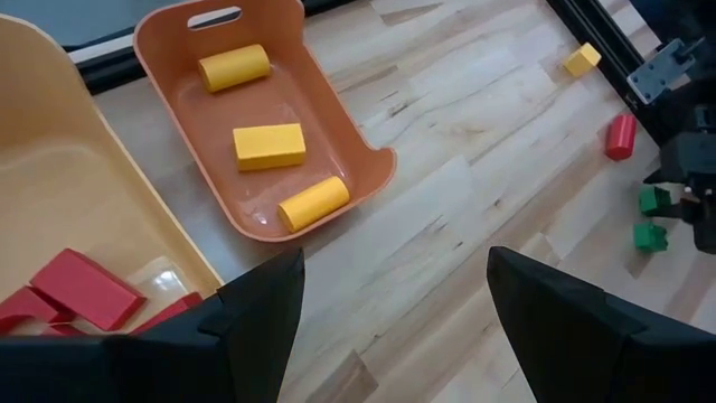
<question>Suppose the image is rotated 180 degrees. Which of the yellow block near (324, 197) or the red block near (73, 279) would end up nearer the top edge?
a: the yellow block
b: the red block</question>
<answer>b</answer>
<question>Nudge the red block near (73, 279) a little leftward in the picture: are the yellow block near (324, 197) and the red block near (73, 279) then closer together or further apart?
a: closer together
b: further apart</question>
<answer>b</answer>
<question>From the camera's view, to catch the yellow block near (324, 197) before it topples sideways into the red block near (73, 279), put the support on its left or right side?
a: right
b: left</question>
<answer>b</answer>
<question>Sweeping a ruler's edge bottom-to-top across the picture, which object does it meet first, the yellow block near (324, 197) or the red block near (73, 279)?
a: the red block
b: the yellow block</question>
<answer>a</answer>
